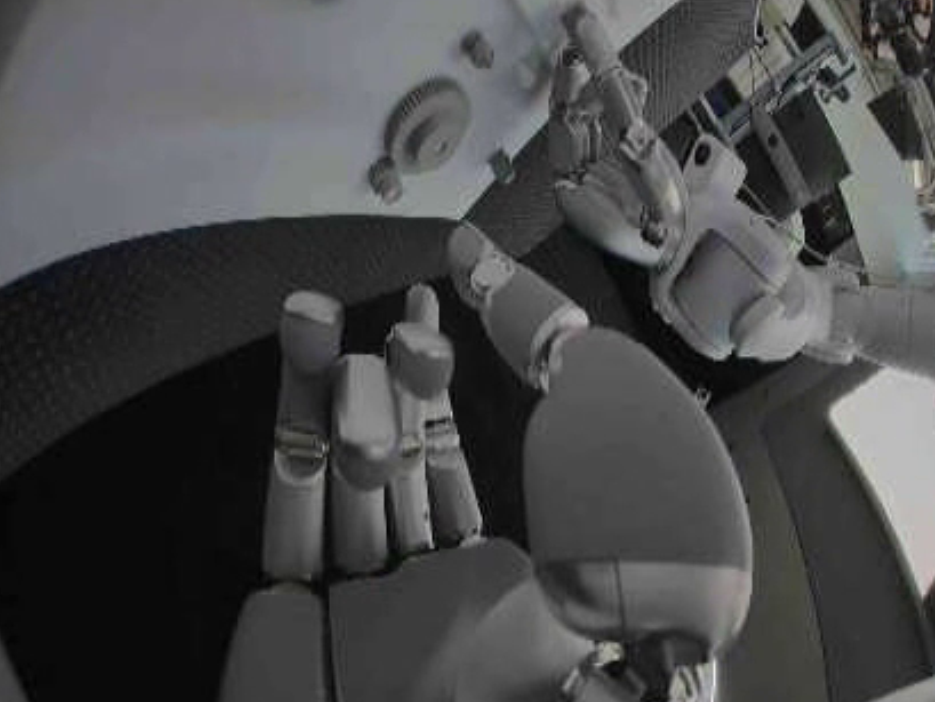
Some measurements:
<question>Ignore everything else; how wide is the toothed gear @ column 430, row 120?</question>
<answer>0.054 m</answer>
